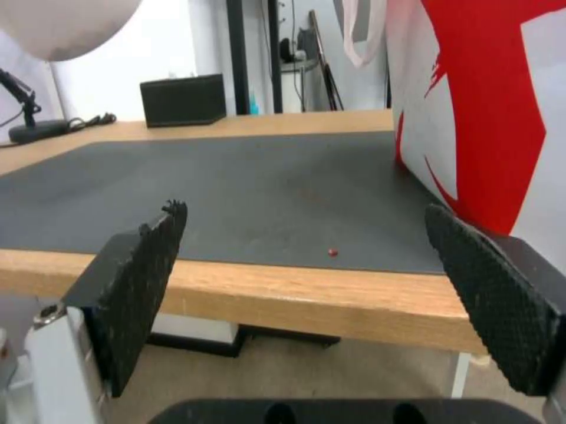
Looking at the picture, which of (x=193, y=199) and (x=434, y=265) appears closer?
(x=434, y=265)

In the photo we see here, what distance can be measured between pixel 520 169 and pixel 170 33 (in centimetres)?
92.9

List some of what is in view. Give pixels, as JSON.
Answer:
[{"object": "small red scrap", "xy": [332, 252]}]

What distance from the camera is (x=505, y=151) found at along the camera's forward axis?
18.3 centimetres

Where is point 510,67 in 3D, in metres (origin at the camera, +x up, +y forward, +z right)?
(0.063, 0.169, 0.134)

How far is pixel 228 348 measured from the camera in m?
1.189

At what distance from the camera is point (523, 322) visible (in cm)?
7.6

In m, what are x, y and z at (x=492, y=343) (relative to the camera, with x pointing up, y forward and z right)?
(-0.031, 0.088, 0.065)

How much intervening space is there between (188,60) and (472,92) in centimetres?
85.7

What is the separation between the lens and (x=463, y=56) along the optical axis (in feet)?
0.635

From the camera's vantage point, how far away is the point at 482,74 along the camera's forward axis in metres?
0.184

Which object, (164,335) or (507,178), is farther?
(164,335)

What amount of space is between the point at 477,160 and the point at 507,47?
0.187 feet

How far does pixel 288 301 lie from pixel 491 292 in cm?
15.9

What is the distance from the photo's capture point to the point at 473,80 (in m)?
0.191

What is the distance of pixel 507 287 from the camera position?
8.2 centimetres

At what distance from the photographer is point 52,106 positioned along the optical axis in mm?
988

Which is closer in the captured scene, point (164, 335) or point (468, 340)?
point (468, 340)
